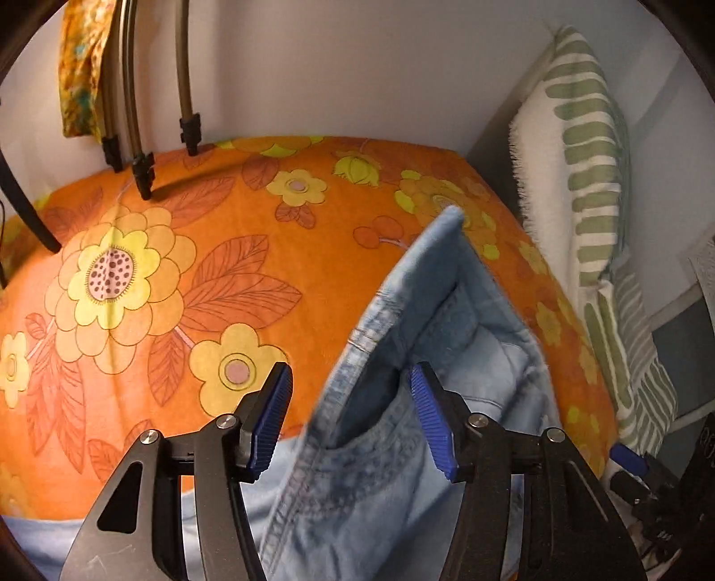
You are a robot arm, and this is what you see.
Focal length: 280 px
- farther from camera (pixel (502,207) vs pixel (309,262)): Pixel (502,207).
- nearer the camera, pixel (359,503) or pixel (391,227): Pixel (359,503).
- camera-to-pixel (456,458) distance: 61 mm.
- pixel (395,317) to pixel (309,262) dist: 119 mm.
